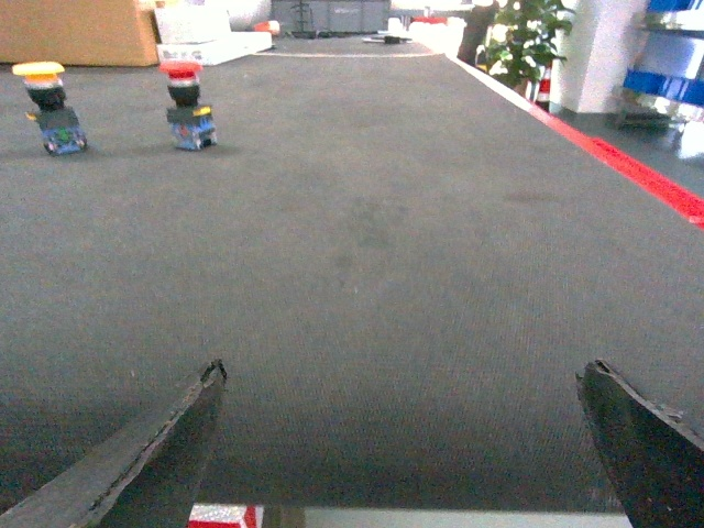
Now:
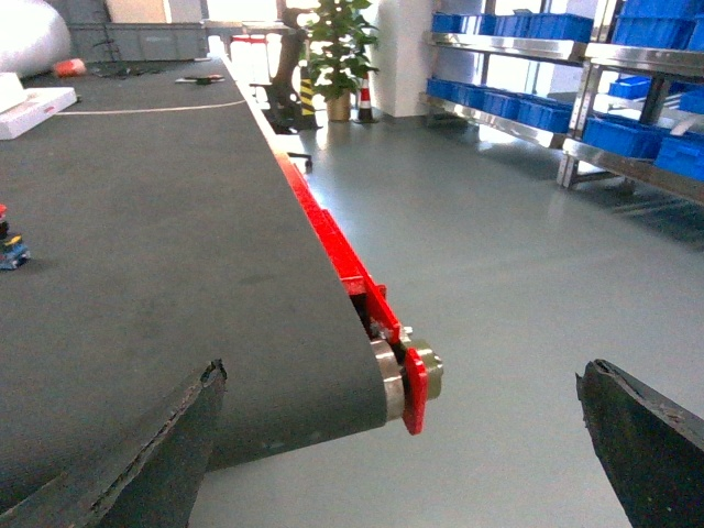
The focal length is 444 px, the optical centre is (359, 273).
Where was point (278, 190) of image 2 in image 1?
[515, 117]
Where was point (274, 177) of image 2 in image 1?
[503, 107]
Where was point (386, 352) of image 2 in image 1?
out of view
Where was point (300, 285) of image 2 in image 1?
[613, 215]
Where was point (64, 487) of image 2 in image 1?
on the gripper
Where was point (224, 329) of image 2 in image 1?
[503, 254]
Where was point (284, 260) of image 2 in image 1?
[563, 183]
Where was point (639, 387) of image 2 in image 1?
on the gripper
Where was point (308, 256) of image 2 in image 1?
[604, 183]
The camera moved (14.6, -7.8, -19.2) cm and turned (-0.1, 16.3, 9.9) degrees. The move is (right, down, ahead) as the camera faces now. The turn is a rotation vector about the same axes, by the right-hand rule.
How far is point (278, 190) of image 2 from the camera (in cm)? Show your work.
In image 1: (515, 117)
Lens distortion: small
Corrected for the turn = (515, 117) rotated by (0.1, -16.3, -9.9) degrees = (356, 111)
Shift in y = 111 - 190 = -79 px
Pixels from centre = 111 - 273 = -162 px
Depth = (focal length × move down - pixels from centre × move ahead) / shift = (444 × (-7.8) - (-162) × (-19.2)) / (-79) = (-3463.2 - 3110.4) / (-79) = -6573.6 / (-79) = 83.2 cm
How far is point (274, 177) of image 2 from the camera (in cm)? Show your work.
In image 1: (503, 107)
Lens distortion: small
Corrected for the turn = (503, 107) rotated by (0.1, -16.3, -9.9) degrees = (344, 102)
Shift in y = 102 - 177 = -75 px
Pixels from centre = 102 - 273 = -171 px
Depth = (focal length × move down - pixels from centre × move ahead) / shift = (444 × (-7.8) - (-171) × (-19.2)) / (-75) = (-3463.2 - 3283.2) / (-75) = -6746.4 / (-75) = 90.0 cm
